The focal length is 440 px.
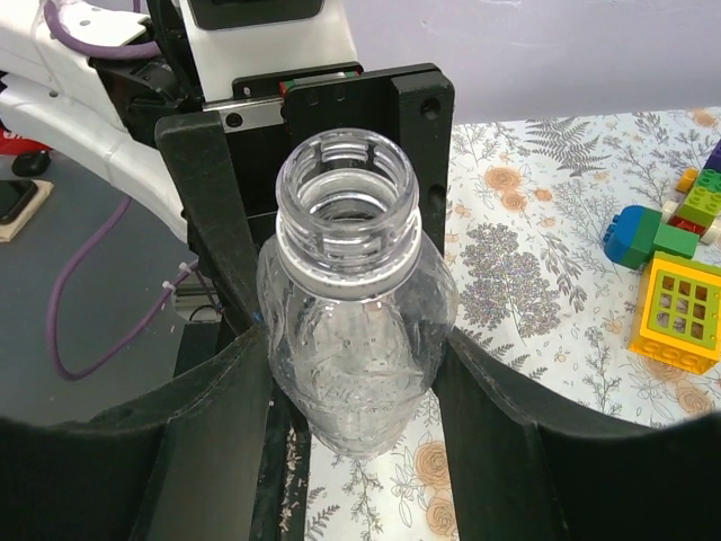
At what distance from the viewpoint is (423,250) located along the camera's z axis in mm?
117

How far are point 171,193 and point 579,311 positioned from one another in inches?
16.17

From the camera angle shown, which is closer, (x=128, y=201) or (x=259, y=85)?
(x=259, y=85)

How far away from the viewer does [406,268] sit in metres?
0.108

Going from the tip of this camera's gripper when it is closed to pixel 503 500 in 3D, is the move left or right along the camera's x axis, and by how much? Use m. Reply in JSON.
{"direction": "right", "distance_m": 0.026}

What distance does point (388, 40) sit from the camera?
1.940ft

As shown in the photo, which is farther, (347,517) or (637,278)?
(637,278)

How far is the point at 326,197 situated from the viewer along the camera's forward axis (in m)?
0.108

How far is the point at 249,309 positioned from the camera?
162mm

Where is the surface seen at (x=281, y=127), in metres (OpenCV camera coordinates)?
(-0.030, -0.056, 0.167)

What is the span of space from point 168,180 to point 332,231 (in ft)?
1.116

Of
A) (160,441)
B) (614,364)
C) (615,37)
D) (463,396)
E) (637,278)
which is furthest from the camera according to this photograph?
(615,37)

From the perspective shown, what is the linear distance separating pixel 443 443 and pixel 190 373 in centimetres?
34.3

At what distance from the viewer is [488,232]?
0.525 metres

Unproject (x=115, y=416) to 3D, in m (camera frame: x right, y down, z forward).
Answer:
(-0.040, 0.023, 0.072)

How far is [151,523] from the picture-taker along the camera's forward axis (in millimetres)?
65

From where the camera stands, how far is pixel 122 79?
258 millimetres

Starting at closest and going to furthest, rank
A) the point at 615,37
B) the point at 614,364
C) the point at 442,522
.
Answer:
the point at 442,522 → the point at 614,364 → the point at 615,37

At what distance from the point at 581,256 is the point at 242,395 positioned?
48.0cm

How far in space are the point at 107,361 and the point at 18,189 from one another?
33.7cm

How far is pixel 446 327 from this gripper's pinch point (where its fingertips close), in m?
0.034

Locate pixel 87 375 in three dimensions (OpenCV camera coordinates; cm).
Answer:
(-29.3, 10.8, 47.0)

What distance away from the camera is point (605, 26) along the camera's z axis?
577 millimetres

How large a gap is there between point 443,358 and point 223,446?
6.8 cm

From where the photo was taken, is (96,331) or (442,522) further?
(96,331)

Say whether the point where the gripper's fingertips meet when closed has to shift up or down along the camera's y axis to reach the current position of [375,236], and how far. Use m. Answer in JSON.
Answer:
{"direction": "up", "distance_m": 0.027}

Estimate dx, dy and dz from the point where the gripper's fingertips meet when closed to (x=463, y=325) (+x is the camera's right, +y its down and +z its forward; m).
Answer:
(0.108, 0.032, 0.310)
